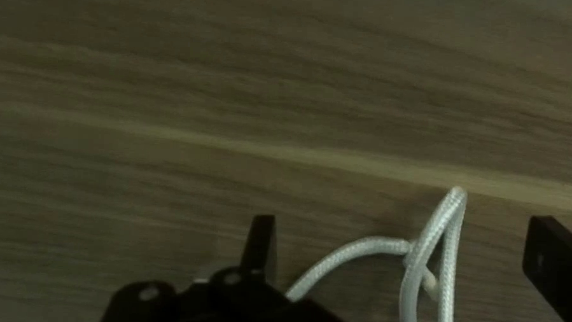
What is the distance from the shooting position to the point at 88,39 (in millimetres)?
167

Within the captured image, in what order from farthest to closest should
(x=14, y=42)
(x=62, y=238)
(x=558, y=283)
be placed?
1. (x=62, y=238)
2. (x=14, y=42)
3. (x=558, y=283)

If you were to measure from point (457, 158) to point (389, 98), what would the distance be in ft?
0.133

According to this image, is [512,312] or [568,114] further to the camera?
[512,312]

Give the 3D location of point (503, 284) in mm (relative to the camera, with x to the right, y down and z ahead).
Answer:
(103, 59, 214)

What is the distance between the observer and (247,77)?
0.575 ft

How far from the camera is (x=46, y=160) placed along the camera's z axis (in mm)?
177

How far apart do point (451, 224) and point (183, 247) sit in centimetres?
11.4

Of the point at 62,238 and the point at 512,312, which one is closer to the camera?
the point at 62,238

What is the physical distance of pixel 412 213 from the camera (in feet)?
0.650

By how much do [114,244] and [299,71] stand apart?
100 millimetres

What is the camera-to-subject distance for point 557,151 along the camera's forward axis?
0.644 ft

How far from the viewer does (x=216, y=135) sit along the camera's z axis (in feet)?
0.592

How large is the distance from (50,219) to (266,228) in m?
0.092

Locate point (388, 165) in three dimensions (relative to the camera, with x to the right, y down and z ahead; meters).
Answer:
(0.042, 0.002, 0.190)

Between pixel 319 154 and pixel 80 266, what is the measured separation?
10.5 cm

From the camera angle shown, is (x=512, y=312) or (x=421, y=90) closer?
(x=421, y=90)

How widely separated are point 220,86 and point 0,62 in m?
0.074

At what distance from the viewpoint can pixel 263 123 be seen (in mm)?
181

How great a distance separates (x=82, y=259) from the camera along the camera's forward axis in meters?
0.190

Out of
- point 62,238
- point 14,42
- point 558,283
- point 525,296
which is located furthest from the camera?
point 525,296

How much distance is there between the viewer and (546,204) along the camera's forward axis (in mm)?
203

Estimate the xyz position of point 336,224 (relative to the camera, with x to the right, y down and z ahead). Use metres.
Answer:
(0.021, 0.027, 0.196)
